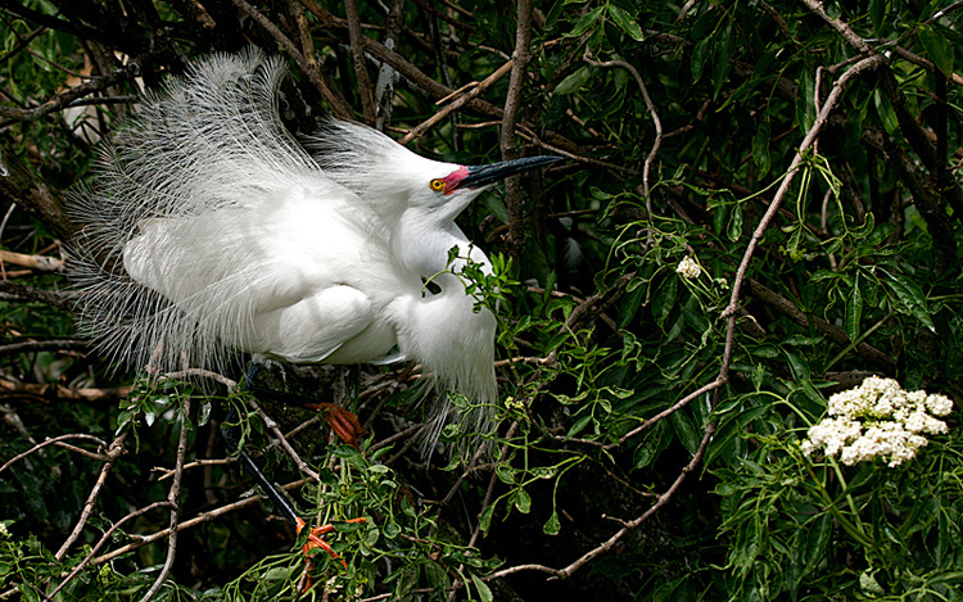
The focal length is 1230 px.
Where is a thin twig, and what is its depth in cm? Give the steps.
Position in the image: (792, 172)
Edges: (723, 316), (875, 54)
Apparent span = sqrt((875 - 723)**2 + (316 - 54)**2) = 303 px
True span ~ 22.0 cm
Depth = focal length * true span / apparent span = 1230 * 22.0 / 303 = 89.3 cm
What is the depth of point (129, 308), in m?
1.228
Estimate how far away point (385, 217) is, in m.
1.159
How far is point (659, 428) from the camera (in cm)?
93.4
